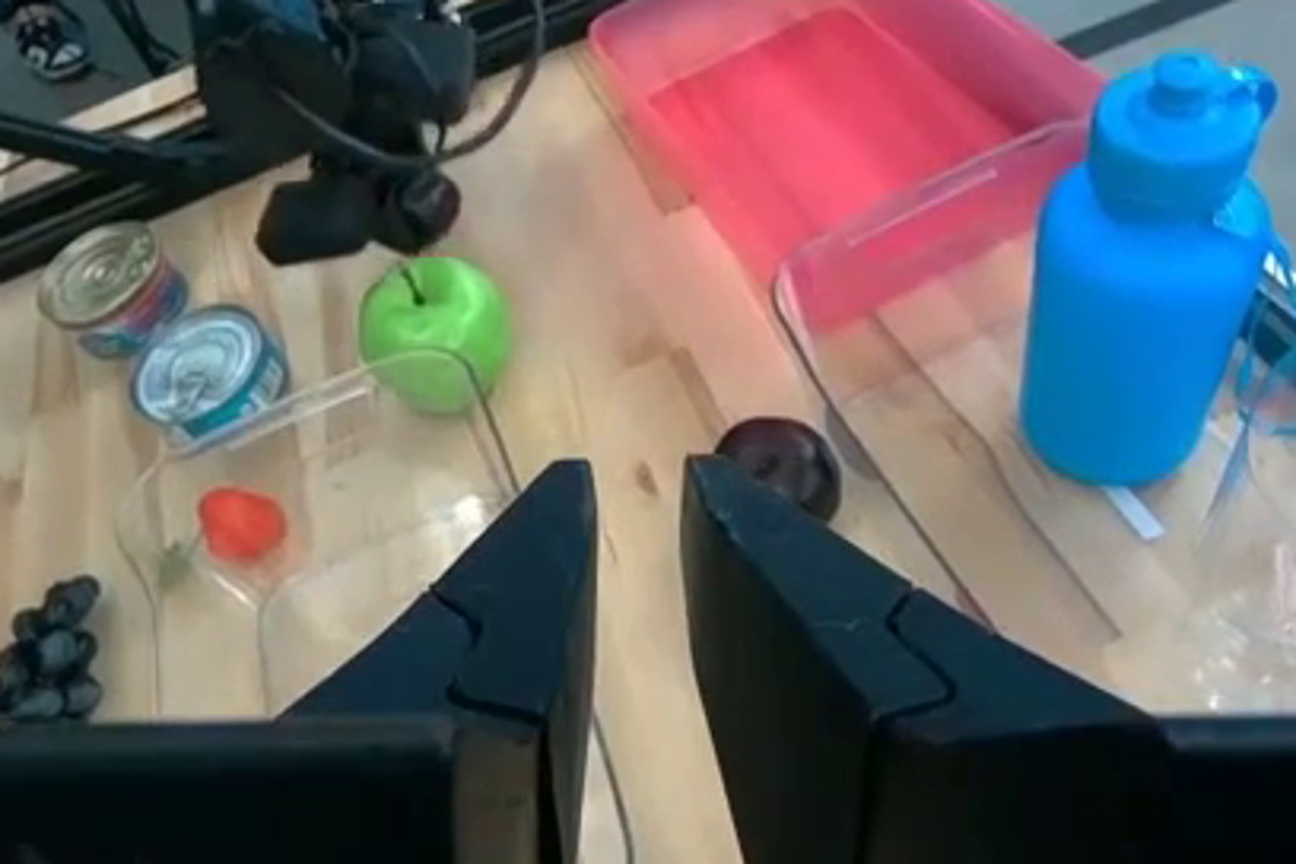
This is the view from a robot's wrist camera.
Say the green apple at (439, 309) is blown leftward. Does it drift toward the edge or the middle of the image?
The edge
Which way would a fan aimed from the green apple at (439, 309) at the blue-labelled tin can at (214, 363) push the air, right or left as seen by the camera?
Left
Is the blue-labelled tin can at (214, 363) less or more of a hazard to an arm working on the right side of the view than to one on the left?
Less
